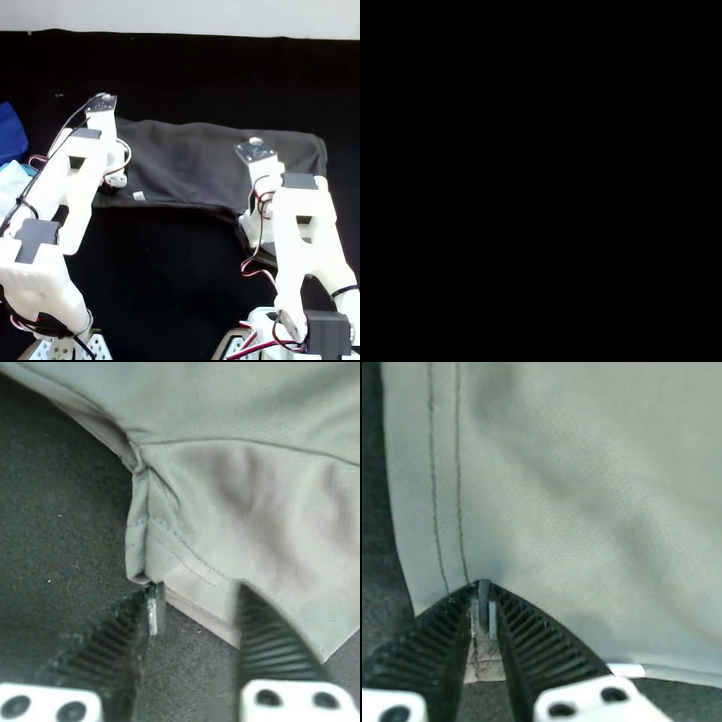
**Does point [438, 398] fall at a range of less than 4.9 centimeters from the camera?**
No.

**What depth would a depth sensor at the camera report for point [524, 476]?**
13.8 centimeters.

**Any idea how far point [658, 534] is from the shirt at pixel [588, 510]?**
3.2 centimeters.

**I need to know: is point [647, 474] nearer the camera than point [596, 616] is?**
Yes.

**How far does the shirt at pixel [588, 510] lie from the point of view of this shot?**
14.7 centimeters.

